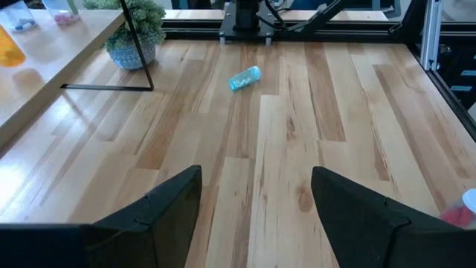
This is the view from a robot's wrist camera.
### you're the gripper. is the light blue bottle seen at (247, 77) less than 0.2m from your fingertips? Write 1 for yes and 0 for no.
0

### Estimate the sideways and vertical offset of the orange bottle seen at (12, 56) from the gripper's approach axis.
left 0.251m, up 0.049m

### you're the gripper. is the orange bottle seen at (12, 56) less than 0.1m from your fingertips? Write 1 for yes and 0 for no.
0

